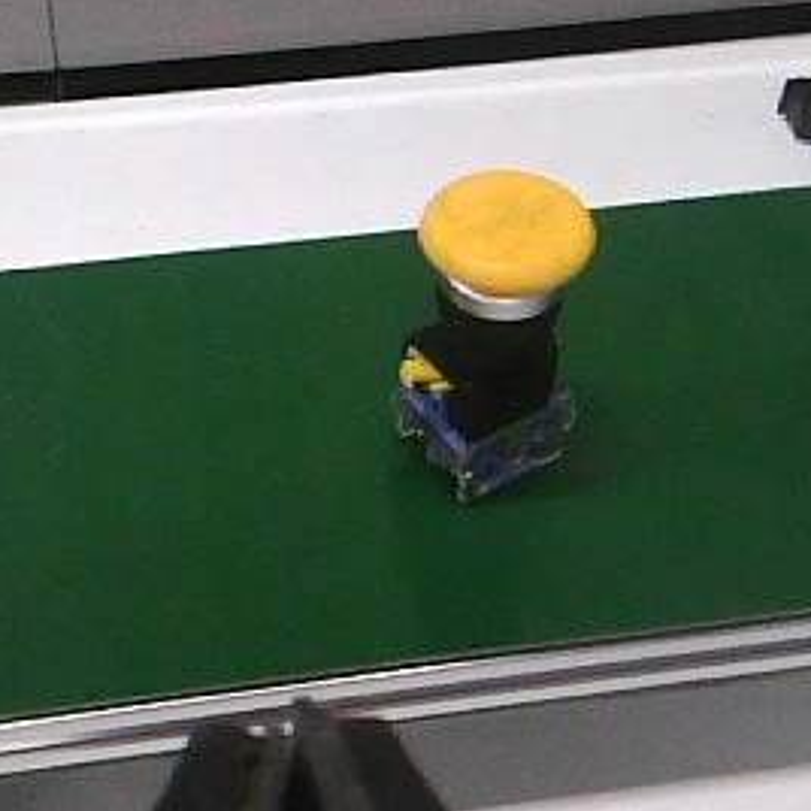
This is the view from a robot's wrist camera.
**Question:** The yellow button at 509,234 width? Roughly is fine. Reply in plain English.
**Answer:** 4 cm

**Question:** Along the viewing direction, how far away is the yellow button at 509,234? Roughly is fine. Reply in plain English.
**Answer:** About 32 cm from the camera.

